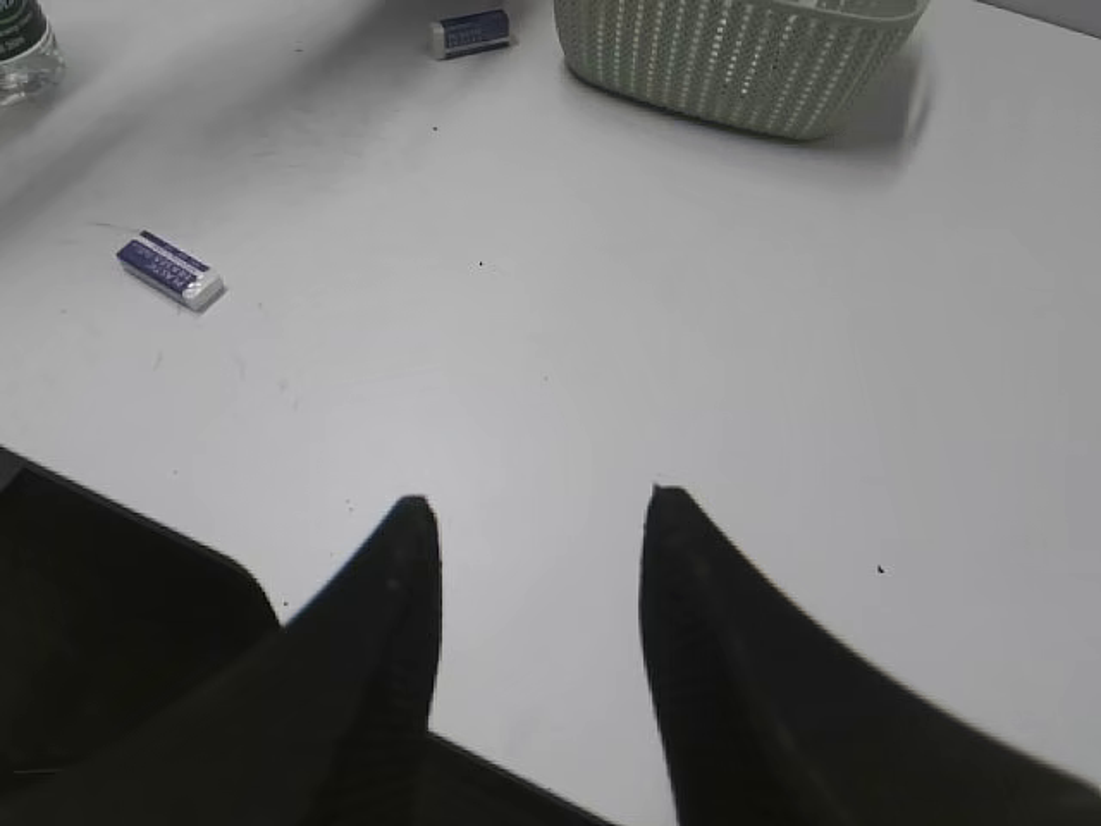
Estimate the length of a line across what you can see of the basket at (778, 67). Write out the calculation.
Real size ≈ 17.4 cm
Opposite edges: (572, 69), (879, 69)
Apparent size = 879 − 572 = 307 px
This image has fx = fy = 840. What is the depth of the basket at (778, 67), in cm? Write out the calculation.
Depth = focal length × real size ÷ apparent size = 840 × 17.4 ÷ 307 = 47.6 cm
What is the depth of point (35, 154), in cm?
45.8
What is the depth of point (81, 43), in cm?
50.8
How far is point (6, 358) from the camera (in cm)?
38.9
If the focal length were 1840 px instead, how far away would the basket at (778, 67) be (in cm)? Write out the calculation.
Depth = focal length × real size ÷ apparent size = 1840 × 17.4 ÷ 307 = 104.3 cm
